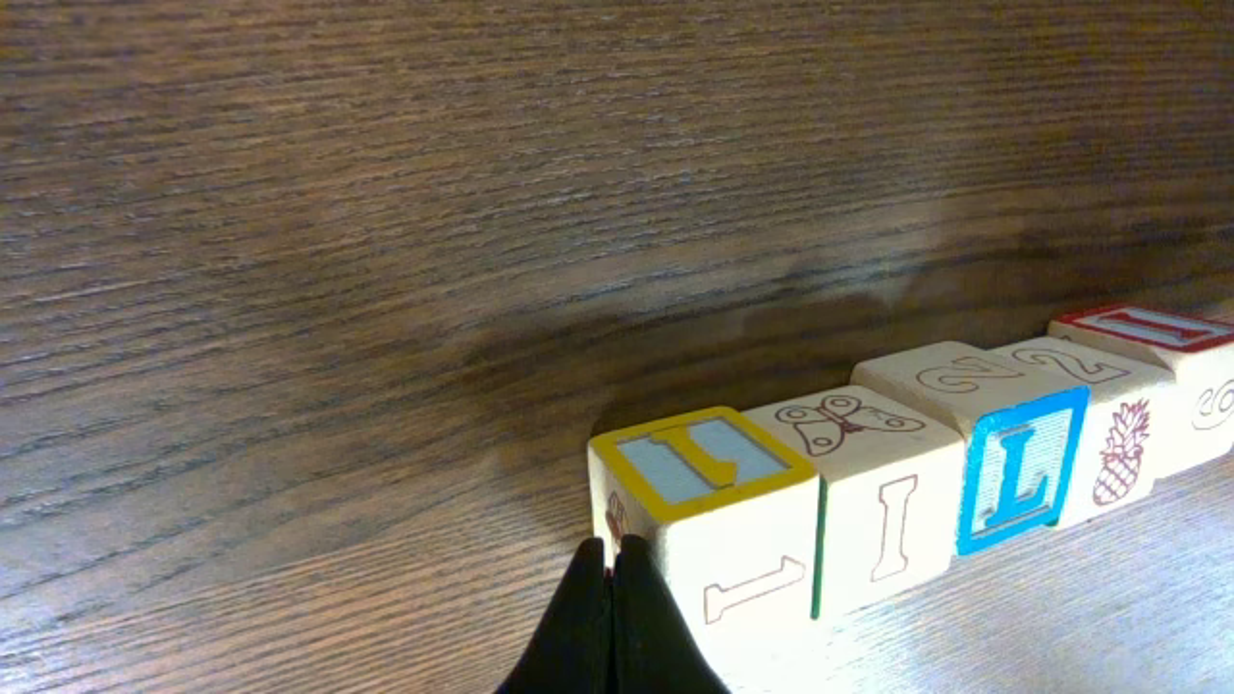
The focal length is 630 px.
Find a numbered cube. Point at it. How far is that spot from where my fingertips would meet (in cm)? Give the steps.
Where the fingertips would meet: pixel (611, 570), depth ~ 9.5 cm
Numbered cube: pixel (1013, 407), depth ~ 11.1 cm
Forward = object depth - fingertip depth = 11.1 - 9.5 = 1.6 cm
Right of the fingertips ~ 7.1 cm
Down from the fingertips ~ -2.3 cm
Total distance = sqrt(forward**2 + right**2 + down**2) = sqrt(1.6**2 + 7.1**2 + (-2.3)**2) = 7.6 cm
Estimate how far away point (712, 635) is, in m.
0.095
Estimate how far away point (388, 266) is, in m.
0.094
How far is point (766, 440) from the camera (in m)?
0.107
